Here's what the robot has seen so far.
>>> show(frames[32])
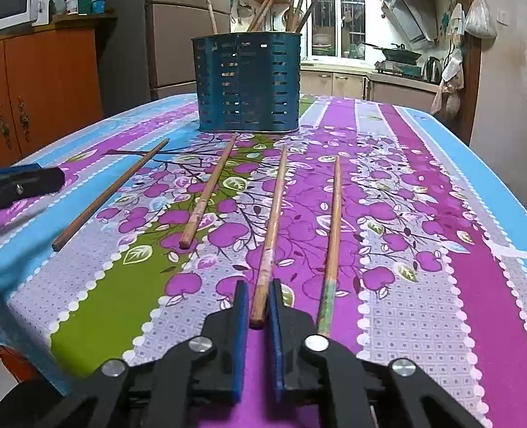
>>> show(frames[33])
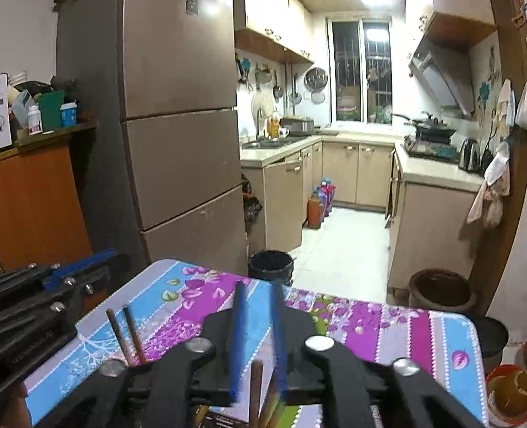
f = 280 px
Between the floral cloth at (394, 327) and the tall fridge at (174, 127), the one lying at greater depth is the tall fridge.
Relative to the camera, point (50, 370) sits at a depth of 13 inches.
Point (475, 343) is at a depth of 15 inches.
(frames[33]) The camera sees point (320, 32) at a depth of 110 inches.
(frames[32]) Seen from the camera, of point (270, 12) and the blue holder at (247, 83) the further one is point (270, 12).
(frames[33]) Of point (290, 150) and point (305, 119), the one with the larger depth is point (305, 119).
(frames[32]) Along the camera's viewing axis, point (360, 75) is 106 inches out.
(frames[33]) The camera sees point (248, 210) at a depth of 70 inches.
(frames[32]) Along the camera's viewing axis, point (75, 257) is 6 inches out.
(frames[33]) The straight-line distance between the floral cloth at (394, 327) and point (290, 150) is 70 inches.
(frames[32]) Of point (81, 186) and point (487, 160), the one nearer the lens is point (81, 186).
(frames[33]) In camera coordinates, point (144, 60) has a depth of 27 inches.
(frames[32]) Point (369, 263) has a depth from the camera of 6 inches.
